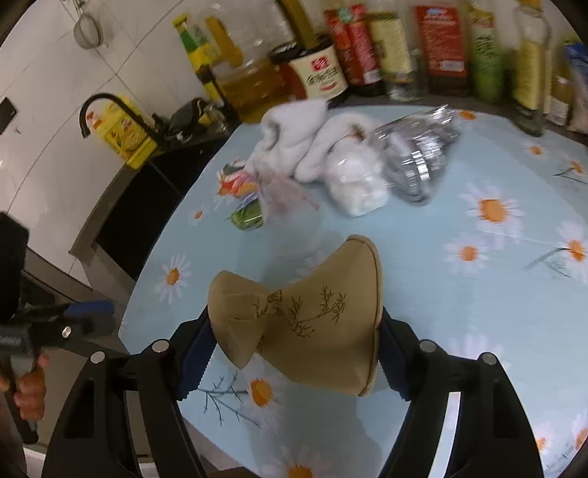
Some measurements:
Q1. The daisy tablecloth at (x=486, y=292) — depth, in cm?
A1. Approximately 12.2 cm.

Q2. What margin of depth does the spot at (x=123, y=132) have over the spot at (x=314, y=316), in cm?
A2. Approximately 42.9 cm.

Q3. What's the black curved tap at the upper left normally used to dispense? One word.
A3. Water

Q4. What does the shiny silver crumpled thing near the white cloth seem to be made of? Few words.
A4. Foil or shiny plastic

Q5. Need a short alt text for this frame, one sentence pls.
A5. A robot gripper over a flowery blue surface with a tan object, a white cloth and crumpled wrappers, and bottles along the back.

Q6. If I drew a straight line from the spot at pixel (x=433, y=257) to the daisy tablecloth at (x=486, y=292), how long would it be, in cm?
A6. Approximately 5.1 cm.

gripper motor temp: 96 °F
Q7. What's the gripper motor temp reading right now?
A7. The gripper motor temp reads 96 °F.

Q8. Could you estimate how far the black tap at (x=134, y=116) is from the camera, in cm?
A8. Approximately 47.0 cm.

